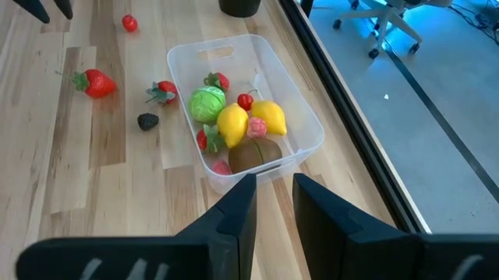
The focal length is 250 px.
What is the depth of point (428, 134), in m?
1.526
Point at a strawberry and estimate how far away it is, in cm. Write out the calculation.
Location: (215, 80)
Opposite edges: (207, 77), (228, 84)
Size in pixels = √((228 - 207)² + (84 - 77)²) = 22 px
Real size ≈ 3.3 cm
Distance from the camera = focal length × real size / size in pixels = 250 × 3.3 / 22 = 37.5 cm
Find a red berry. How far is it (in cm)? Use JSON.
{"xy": [129, 20], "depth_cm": 42.6}
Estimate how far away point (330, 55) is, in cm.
179.2
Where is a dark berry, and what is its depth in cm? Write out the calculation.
Location: (148, 120)
Opposite edges: (139, 125), (157, 116)
Size in pixels = √((157 - 139)² + (125 - 116)²) = 20 px
Real size ≈ 2.6 cm
Distance from the camera = focal length × real size / size in pixels = 250 × 2.6 / 20 = 32.5 cm
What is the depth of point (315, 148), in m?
0.285
